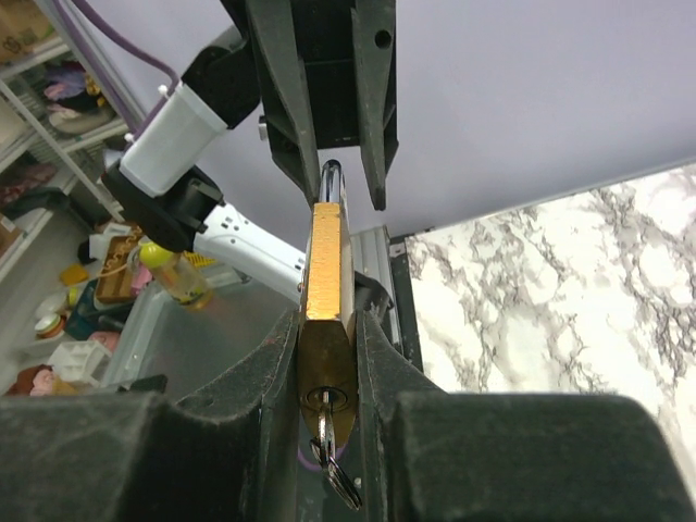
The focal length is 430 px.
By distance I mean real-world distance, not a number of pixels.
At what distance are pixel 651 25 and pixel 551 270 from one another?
1.243 ft

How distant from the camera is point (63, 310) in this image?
2.186 metres

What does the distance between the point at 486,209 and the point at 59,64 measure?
6.923ft

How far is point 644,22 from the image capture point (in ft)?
1.993

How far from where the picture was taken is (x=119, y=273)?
2007 mm

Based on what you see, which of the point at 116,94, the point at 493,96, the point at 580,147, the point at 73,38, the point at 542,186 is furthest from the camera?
the point at 542,186

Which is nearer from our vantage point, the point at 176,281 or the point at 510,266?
the point at 510,266

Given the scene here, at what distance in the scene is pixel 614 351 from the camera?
53.2 centimetres

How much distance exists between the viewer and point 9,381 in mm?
2001

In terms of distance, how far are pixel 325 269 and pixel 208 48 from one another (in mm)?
283

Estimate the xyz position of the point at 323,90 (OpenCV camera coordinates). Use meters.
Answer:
(-0.015, -0.096, 0.236)

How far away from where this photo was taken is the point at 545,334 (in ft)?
1.901

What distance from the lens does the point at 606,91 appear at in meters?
0.674

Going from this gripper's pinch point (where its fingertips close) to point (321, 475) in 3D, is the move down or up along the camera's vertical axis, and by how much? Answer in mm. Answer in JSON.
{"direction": "down", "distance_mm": 254}

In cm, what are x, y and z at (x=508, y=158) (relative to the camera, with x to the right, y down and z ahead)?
(27.7, -18.5, 74.9)

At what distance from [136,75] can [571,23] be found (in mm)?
640

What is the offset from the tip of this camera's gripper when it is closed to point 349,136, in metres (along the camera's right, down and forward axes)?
(0.005, -0.095, 0.105)

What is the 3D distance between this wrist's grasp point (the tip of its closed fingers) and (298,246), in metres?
0.737

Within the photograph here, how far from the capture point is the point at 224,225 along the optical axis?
52.7cm

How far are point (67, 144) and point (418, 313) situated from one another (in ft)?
7.058

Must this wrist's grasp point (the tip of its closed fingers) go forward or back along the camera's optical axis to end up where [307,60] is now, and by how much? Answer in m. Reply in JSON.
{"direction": "forward", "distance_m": 0.077}

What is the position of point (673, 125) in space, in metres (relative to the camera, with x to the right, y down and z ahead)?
(0.549, -0.234, 0.717)

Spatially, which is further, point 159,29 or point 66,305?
point 66,305

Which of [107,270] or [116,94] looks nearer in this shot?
[116,94]

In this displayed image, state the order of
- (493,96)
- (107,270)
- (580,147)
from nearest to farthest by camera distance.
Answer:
(493,96) < (580,147) < (107,270)

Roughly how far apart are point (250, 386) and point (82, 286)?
261.7 cm

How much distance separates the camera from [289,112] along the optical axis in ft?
0.649
